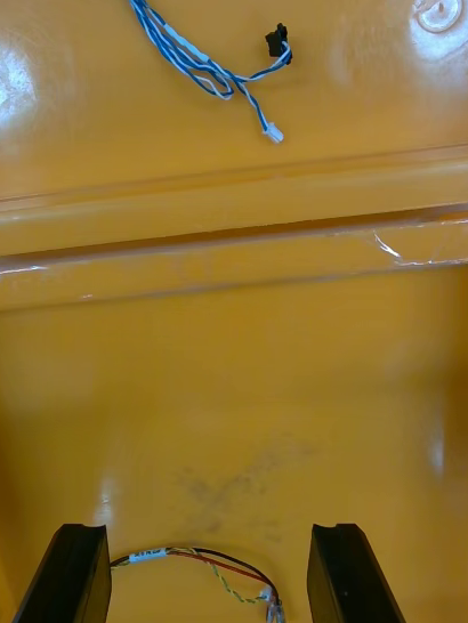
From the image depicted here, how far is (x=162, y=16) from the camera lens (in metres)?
0.19

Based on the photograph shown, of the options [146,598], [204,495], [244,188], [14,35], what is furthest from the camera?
[146,598]

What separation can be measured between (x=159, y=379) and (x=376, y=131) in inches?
6.30

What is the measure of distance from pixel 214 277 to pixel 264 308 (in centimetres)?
7.4

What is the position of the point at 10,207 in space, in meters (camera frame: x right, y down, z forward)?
(-0.106, -0.050, 0.209)

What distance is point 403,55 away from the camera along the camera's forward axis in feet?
0.65

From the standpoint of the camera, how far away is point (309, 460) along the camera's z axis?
0.838ft

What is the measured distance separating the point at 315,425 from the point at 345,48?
183 millimetres

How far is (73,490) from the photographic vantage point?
0.26m

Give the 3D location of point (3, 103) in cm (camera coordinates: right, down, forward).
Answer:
(-10.4, -9.4, 19.8)

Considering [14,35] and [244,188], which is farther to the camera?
[14,35]

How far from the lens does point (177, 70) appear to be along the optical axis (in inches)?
7.72

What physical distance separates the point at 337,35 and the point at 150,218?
0.395ft

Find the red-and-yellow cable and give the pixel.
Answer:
(222, 559)

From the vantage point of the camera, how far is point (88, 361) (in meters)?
0.23

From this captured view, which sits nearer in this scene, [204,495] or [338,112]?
[338,112]

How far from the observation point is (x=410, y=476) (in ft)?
0.85

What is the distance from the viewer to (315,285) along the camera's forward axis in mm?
227
